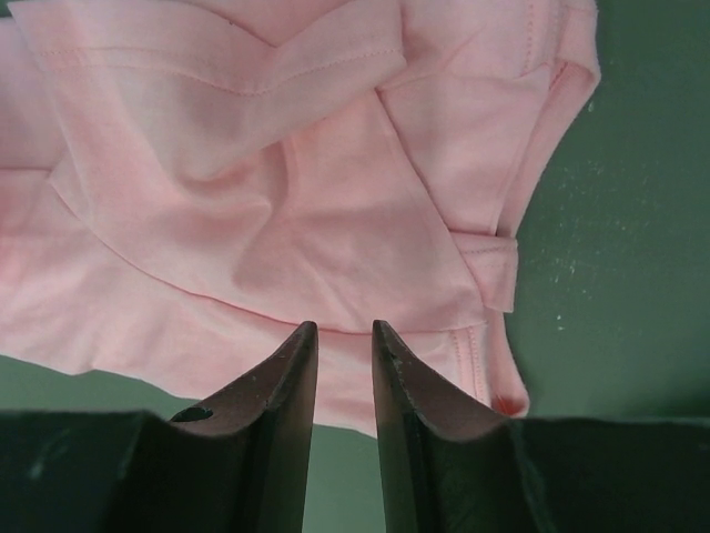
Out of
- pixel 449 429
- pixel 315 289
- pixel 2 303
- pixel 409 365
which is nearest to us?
pixel 449 429

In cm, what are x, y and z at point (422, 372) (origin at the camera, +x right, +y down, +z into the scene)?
(1.5, 2.3, 9.8)

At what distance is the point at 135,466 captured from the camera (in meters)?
0.03

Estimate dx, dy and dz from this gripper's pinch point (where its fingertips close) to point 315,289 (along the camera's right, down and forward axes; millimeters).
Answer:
(-13, -12, 37)

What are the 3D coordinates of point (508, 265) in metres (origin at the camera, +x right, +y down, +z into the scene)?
(0.058, -0.002, 0.164)

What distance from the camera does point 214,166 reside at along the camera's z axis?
159 mm

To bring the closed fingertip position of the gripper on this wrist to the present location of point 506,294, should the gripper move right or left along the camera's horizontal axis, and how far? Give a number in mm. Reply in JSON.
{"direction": "right", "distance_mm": 62}

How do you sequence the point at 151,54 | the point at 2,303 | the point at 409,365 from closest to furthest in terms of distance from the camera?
the point at 409,365
the point at 151,54
the point at 2,303

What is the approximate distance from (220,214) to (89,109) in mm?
69

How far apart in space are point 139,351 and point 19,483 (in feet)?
0.76

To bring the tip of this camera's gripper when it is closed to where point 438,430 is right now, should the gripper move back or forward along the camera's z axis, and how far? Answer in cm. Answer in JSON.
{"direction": "back", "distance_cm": 8.8}

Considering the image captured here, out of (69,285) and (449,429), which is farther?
(69,285)

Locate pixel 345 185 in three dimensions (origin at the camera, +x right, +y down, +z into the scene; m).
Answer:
(-0.004, -0.033, 0.173)

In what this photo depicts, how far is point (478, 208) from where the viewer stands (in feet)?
0.54

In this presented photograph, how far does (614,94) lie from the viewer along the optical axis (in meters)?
0.15

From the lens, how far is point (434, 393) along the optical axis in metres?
0.09

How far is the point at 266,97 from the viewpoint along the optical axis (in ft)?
0.50

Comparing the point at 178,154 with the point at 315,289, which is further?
the point at 315,289

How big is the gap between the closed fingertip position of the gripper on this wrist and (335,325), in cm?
4.4

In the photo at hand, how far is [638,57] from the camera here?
0.466ft

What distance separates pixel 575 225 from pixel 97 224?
20.7cm

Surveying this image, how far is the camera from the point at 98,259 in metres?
0.21

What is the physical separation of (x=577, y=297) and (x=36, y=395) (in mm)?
340

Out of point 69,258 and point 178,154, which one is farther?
point 69,258

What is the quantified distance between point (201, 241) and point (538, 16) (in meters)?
0.15

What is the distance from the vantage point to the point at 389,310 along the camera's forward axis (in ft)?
0.60

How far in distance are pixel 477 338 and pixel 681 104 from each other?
0.11 meters
